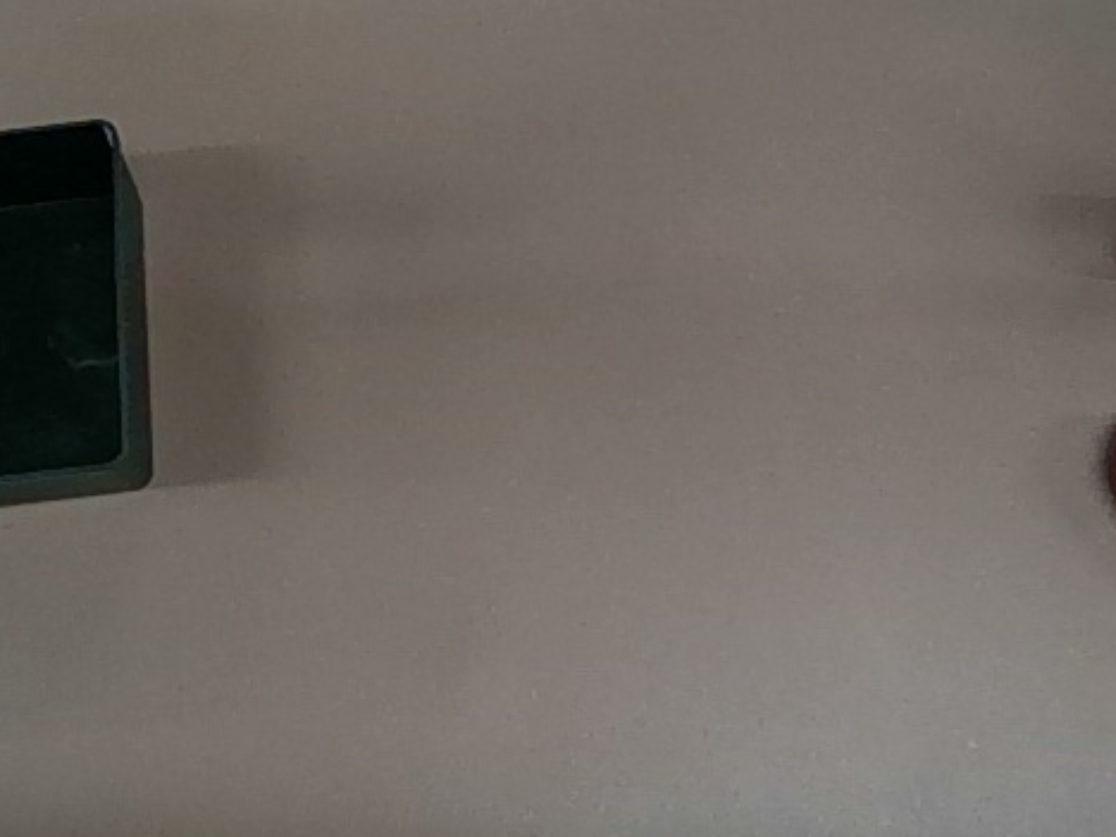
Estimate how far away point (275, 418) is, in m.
1.090
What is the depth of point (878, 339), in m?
1.107
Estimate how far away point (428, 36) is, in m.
1.186
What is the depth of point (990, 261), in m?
1.126
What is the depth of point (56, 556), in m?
1.056
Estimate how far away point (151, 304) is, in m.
1.113
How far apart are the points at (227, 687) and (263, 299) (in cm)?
27.3
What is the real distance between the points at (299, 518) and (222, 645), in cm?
9.7
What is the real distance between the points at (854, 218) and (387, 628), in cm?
44.7
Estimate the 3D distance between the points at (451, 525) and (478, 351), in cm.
12.6
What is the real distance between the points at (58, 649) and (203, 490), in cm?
14.1
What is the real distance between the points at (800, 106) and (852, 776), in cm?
48.3
